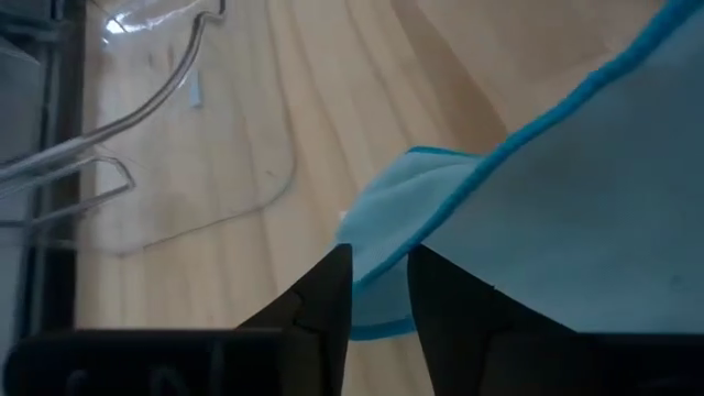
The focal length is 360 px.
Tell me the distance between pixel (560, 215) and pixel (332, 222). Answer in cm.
about 11.0 centimeters

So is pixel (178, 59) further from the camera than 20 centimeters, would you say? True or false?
true

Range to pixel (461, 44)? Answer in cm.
about 21.5 centimeters

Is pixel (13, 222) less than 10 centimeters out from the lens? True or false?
false

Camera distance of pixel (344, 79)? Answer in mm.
about 227 millimeters

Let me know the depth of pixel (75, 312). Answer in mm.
about 215 millimeters

